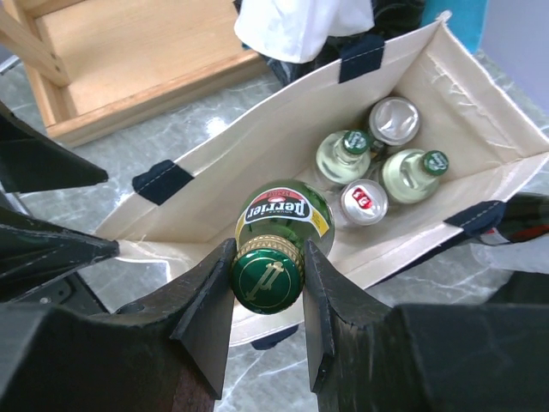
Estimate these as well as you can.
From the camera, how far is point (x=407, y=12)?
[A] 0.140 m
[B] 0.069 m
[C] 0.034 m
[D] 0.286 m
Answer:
D
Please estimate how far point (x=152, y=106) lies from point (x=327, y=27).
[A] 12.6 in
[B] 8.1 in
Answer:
A
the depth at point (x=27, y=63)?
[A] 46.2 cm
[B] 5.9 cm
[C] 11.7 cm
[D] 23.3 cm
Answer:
A
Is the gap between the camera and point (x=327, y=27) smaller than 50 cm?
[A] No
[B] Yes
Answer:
B
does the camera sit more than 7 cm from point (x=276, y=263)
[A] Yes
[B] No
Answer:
A
